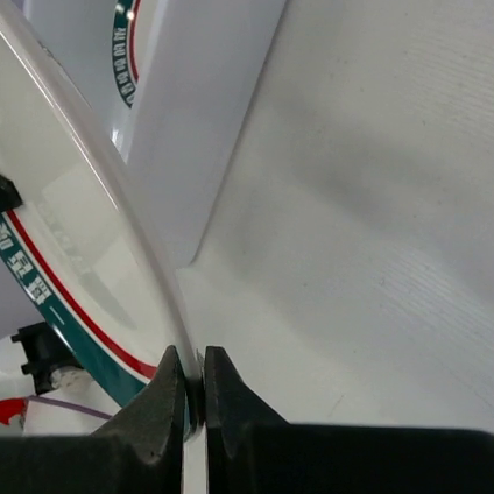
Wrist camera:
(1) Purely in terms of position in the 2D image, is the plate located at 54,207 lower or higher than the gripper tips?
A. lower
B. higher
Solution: B.
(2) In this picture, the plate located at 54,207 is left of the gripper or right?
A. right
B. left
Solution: B.
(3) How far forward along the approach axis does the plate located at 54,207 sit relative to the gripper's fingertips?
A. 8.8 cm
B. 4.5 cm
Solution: A.
